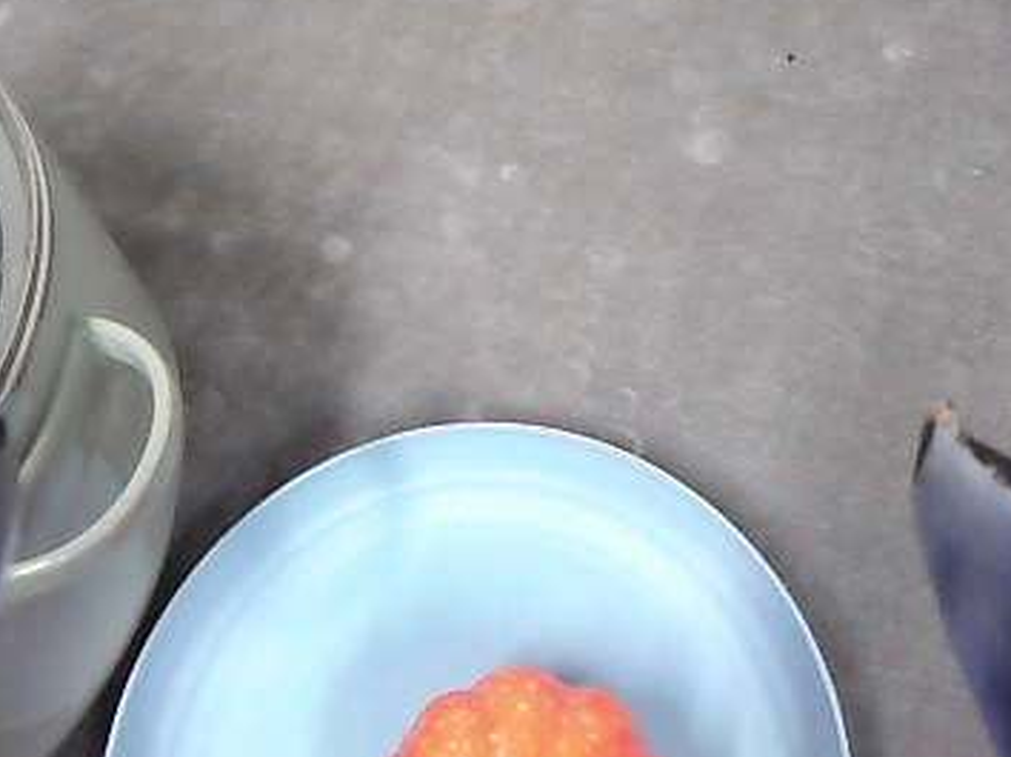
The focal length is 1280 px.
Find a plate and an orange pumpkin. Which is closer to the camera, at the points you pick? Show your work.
Plate: pixel (432, 558), depth: about 39.9 cm
Orange pumpkin: pixel (552, 738), depth: about 31.3 cm
Depths: 31.3 < 39.9
Closer to the camera: orange pumpkin
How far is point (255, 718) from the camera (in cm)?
37.7
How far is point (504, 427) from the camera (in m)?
0.398
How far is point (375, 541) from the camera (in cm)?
40.0
